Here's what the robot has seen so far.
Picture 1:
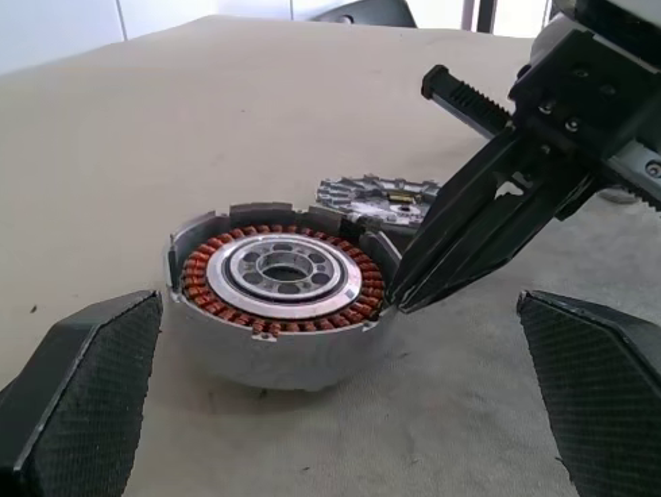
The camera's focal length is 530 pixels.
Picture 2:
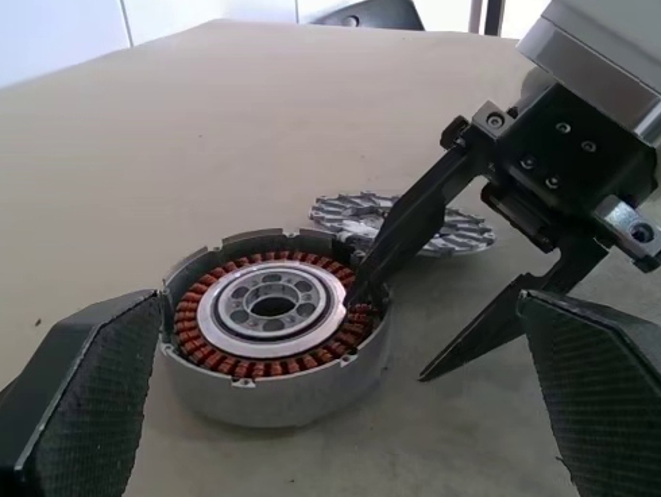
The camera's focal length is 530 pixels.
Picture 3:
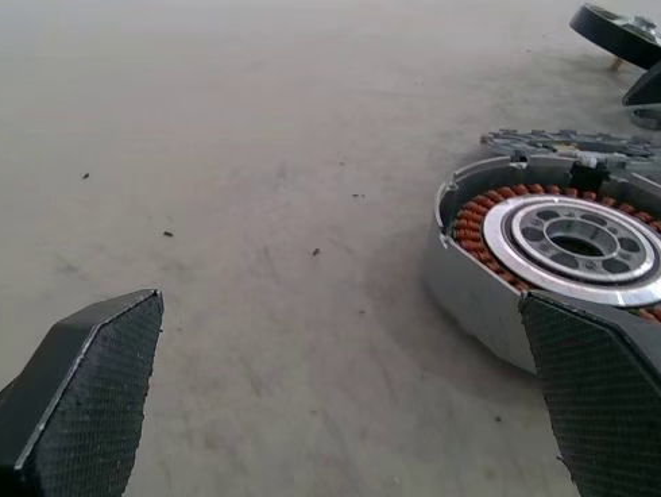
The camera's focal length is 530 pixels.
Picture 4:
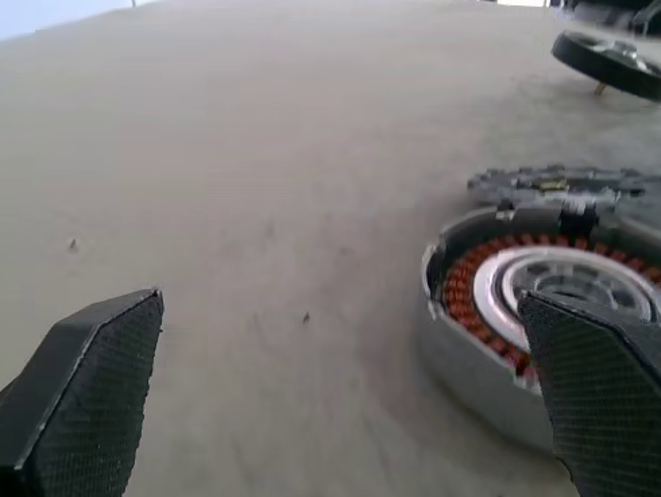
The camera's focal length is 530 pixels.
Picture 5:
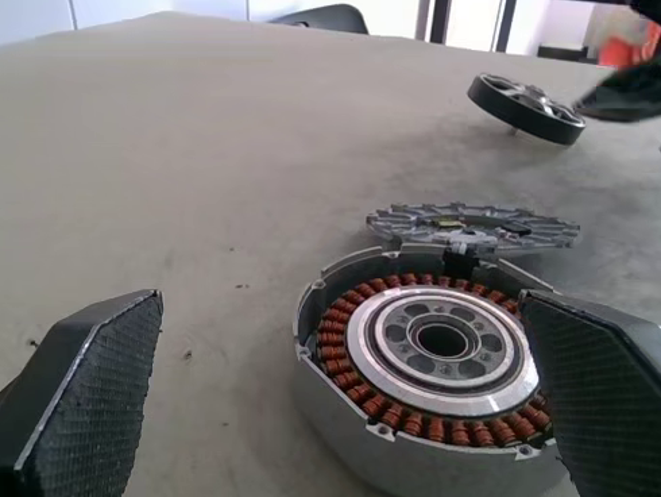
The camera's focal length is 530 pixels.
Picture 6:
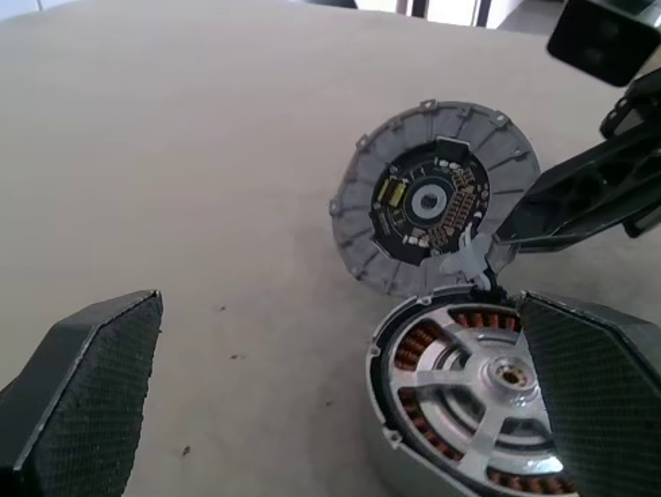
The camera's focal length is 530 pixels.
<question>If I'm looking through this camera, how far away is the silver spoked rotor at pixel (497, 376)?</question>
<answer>Roughly 15.7 centimeters.</answer>
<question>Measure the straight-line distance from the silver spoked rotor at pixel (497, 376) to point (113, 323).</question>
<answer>Roughly 11.6 centimeters.</answer>
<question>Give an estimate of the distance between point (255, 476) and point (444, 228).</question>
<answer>Roughly 11.5 centimeters.</answer>
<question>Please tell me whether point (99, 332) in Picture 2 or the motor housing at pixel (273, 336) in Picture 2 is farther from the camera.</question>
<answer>The motor housing at pixel (273, 336) in Picture 2.</answer>
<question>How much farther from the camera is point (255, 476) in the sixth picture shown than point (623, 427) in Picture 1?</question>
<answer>8.5 centimeters.</answer>
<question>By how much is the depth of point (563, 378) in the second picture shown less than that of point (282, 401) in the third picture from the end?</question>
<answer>6.0 centimeters.</answer>
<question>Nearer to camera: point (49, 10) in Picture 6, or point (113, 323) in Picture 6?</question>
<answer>Point (113, 323) in Picture 6.</answer>
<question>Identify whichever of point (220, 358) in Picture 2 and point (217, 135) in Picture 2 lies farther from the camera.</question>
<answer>Point (217, 135) in Picture 2.</answer>
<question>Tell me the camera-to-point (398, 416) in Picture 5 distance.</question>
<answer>Roughly 13.0 centimeters.</answer>
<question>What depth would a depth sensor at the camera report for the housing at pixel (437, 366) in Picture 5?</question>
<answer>Roughly 14.2 centimeters.</answer>
